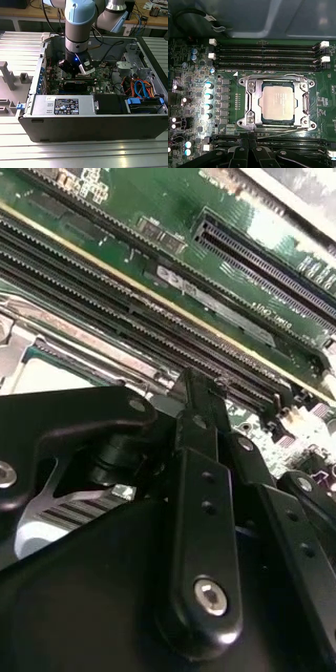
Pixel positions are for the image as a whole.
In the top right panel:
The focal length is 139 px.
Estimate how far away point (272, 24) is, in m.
0.169
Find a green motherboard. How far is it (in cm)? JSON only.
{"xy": [197, 70], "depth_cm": 19.5}
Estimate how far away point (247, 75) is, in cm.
19.1
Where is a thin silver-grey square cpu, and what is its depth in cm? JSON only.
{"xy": [278, 103], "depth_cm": 17.7}
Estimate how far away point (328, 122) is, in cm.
17.9
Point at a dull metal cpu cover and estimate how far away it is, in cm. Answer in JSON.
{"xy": [251, 87], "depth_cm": 18.3}
